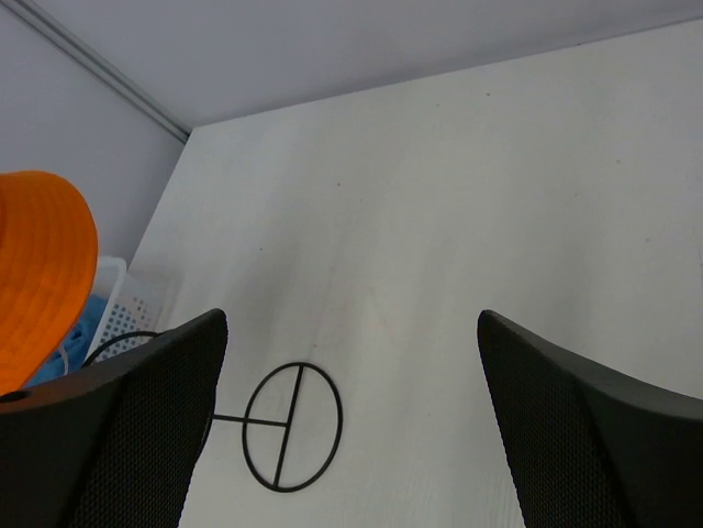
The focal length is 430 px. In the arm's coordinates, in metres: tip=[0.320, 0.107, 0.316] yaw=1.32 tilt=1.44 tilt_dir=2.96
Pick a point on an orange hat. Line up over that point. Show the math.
Orange hat: at (38, 270)
Spot straight below the gripper: (528, 437)
Gap right in the picture ≈ -0.211 m
Gap up in the picture ≈ 0.070 m
Picture right, in the arm's axes = (cos(yaw), sin(yaw)) = (cos(1.32), sin(1.32)) = (0.248, 0.969)
Picture up, in the arm's axes = (-sin(yaw), cos(yaw)) = (-0.969, 0.248)
Move = gap right * picture right + gap up * picture up = -0.211 * (0.248, 0.969) + 0.070 * (-0.969, 0.248) = (-0.120, -0.187) m
Goal = tip + move = (0.320, 0.107) + (-0.120, -0.187) = (0.200, -0.080) m
Distance to move = sqrt((-0.120)^2 + (-0.187)^2) = 0.222 m
Lined up already (within 0.02 m)? 0.222 >= 0.02, so no
